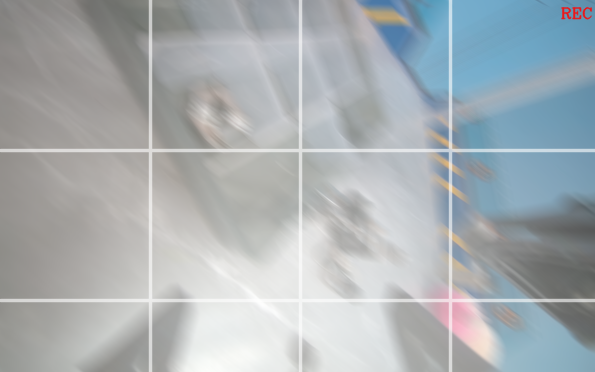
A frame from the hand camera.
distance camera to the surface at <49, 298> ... 10.7 cm
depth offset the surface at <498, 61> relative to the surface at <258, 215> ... 37.9 cm
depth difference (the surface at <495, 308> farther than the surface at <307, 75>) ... 37.3 cm
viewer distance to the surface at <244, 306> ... 17.8 cm
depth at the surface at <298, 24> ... 19.6 cm
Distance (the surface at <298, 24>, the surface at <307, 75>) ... 4.2 cm
